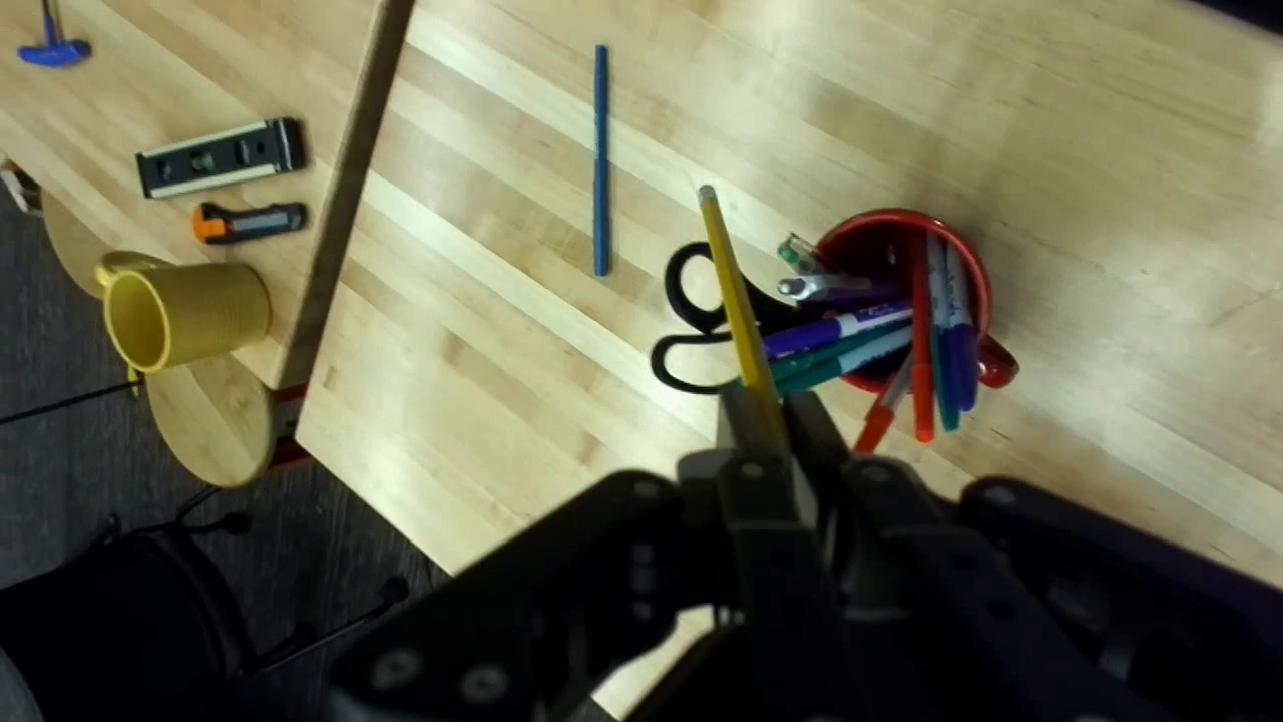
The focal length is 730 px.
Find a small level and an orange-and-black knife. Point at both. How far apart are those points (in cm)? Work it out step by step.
Small level: at (204, 157), depth ≈ 65.4 cm
Orange-and-black knife: at (256, 222), depth ≈ 64.5 cm
Difference across the image ≈ 7.7 cm
Depth difference = 65.4 − 64.5 = 0.9 cm
Straight-line distance = √(difference across the image² + depth difference²) = √(7.7² + 0.9²) = 7.8 cm
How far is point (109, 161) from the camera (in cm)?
74.8
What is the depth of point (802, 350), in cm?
35.0
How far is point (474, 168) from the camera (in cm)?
54.6
